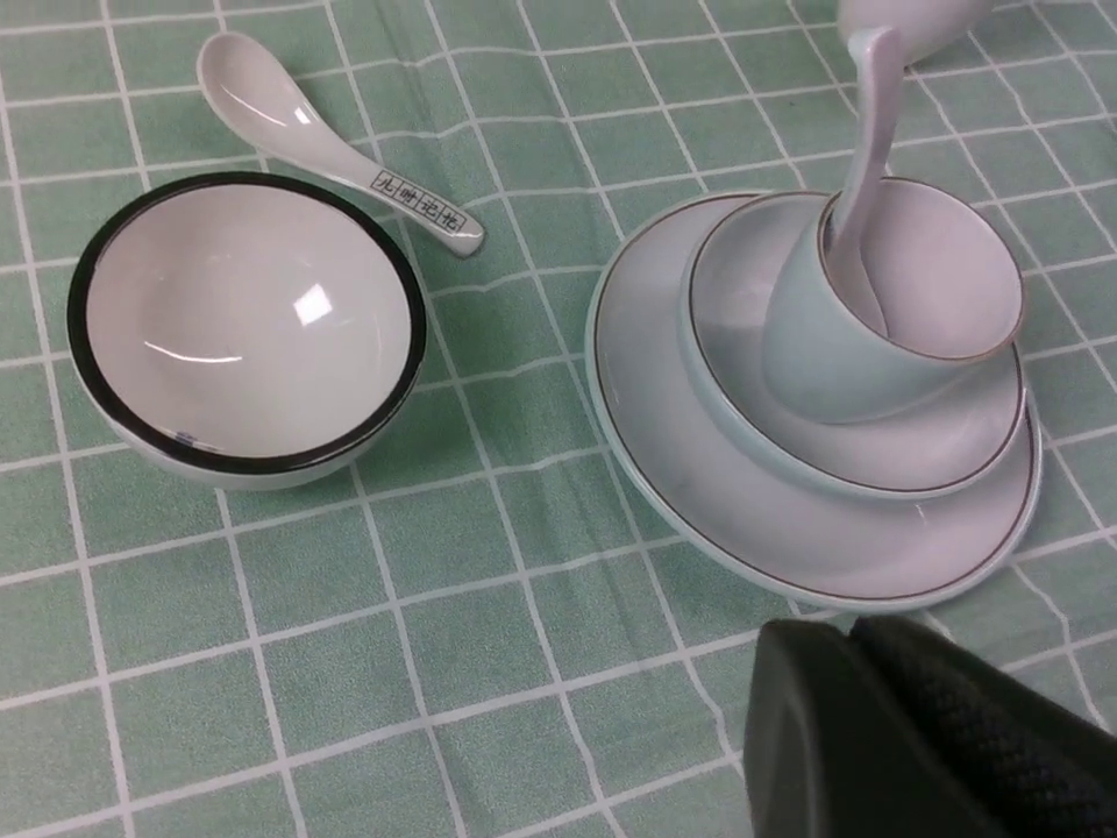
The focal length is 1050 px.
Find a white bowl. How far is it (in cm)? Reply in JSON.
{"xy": [248, 312], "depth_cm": 36.6}
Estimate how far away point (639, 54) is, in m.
0.498
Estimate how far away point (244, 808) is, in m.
0.321
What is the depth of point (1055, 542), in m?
0.416
